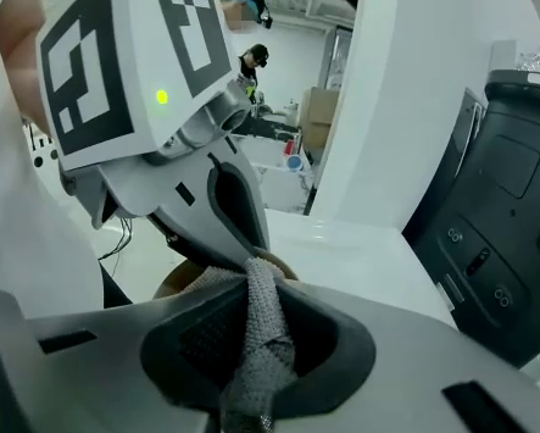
Query: Can you tell how far the cloth at column 265, row 311 is from the camera (cm)? No need to be exact. Tell me briefly.
Result: Approximately 7 cm.
Query: Guess how far the point at column 326, row 205 is from the lens. [cm] No need to be exact. Tell me briefly.
Result: Approximately 56 cm.
Query: Let me know how far beyond the point at column 204, row 127 the point at column 371, row 82 sits along the viewing direction. [cm] No need to be exact. Tell me briefly.
Result: Approximately 22 cm.
Query: Tell me how far into the scene the point at column 181, row 234 sits, measured from the camera. [cm] No need to be exact. Tell me briefly.
Result: The depth is 10 cm.
Query: Is the point at column 371, row 115 further away from the camera than the point at column 348, row 172? Reply YES or NO.
Result: NO
Query: I'd like the distance from the camera to the point at column 304, row 34. [cm] No need to be exact. Tell me briefly.
Result: Maybe 212 cm.
